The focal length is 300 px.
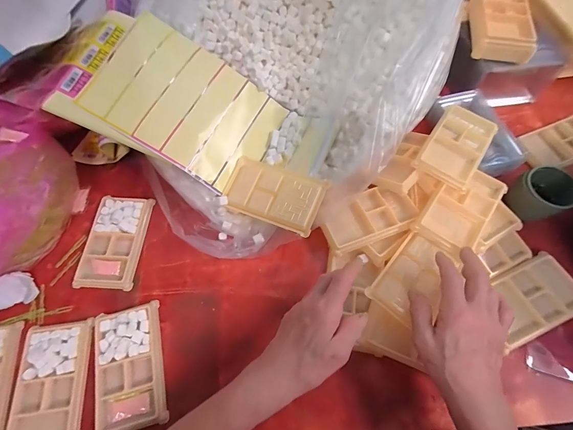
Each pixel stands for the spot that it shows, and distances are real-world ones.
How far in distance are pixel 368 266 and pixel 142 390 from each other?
1.048ft

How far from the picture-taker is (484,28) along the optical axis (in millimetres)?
461

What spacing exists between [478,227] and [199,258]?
1.238 feet

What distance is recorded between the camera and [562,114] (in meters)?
0.526

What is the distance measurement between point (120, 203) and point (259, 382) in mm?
338

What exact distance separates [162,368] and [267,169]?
28.5 centimetres

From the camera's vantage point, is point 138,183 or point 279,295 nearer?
point 279,295

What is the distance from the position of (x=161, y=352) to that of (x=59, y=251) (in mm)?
222

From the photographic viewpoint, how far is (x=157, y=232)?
449 mm

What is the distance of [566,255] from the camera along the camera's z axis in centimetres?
43.2

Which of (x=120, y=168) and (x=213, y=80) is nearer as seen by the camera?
(x=213, y=80)

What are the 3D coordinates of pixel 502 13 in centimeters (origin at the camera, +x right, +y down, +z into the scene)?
(34.1, -32.0, 47.3)

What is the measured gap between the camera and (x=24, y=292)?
39.6 cm

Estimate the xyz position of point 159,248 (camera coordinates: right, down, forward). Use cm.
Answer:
(-18.6, 4.8, 43.8)

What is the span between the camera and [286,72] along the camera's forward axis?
1.557ft

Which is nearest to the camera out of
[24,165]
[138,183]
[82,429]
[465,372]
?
[465,372]

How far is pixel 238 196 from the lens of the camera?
1.370ft

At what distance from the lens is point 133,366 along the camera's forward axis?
1.197 ft

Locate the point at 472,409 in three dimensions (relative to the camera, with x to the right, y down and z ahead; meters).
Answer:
(0.164, 0.171, 0.264)

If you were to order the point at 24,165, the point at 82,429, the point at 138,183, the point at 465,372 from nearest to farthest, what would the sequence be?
the point at 465,372
the point at 82,429
the point at 24,165
the point at 138,183

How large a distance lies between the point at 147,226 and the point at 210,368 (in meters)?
0.223

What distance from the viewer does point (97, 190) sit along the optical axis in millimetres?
484
